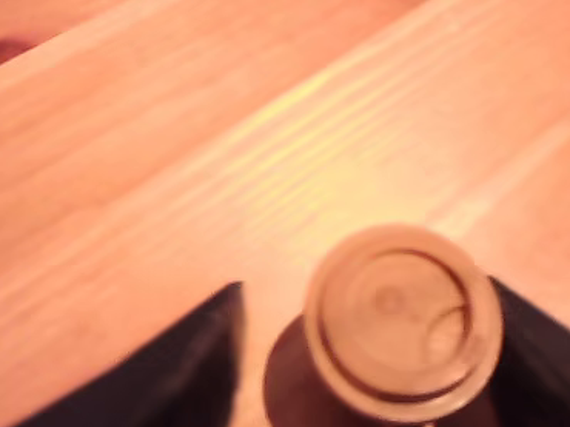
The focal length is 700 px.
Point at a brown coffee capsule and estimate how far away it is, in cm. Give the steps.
Location: (404, 326)
Edge pixels: (357, 234), (447, 413)
Size in the image = √((447 − 357)² + (413 − 234)²) = 200 px
Actual size ≈ 3.0 cm
Distance = focal length × actual size ÷ size in the image = 700 × 3.0 ÷ 200 = 10.5 cm
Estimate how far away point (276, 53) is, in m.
0.168
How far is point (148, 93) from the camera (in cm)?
16.0
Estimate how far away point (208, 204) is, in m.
0.147
